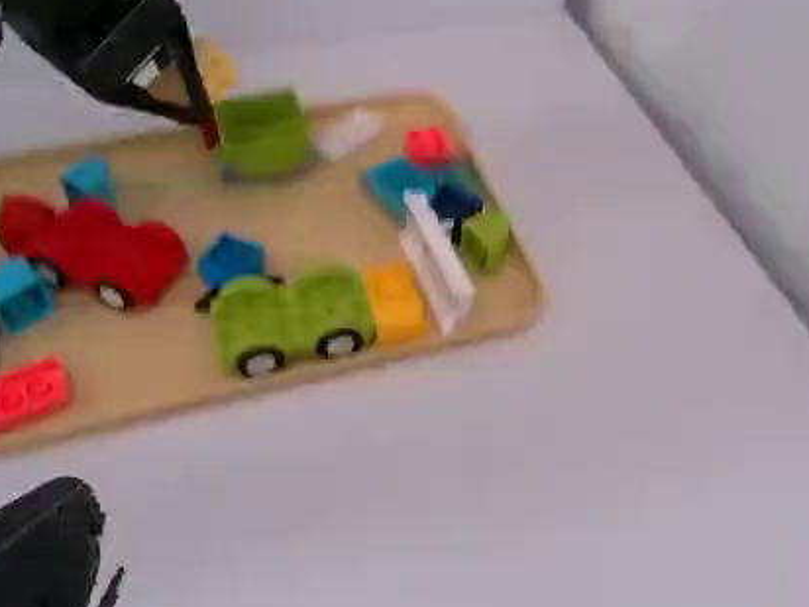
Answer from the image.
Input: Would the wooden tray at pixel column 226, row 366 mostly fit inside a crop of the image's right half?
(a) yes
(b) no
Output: (b) no
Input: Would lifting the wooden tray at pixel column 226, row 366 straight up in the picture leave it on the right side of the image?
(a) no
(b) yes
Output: (a) no
